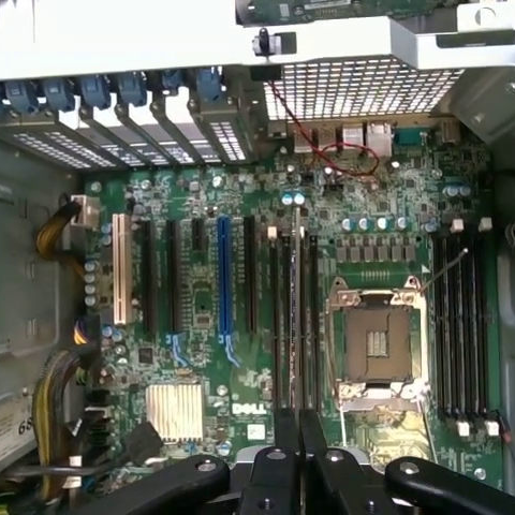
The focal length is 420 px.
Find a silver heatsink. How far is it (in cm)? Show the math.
Pixel: (174, 411)
Opposite edges: (146, 412), (203, 412)
Span in the image = 203 − 146 = 57 px
Real span ≈ 4.4 cm
Distance from the camera = focal length × real span / span in the image = 420 × 4.4 / 57 = 32.4 cm
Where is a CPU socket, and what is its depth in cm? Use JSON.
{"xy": [378, 343], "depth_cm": 32.4}
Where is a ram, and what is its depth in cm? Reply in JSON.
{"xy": [294, 311], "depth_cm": 32.8}
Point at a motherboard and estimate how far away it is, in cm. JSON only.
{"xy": [188, 354], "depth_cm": 33.7}
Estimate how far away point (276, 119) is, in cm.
29.6
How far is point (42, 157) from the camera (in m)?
0.297
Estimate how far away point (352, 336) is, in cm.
32.6
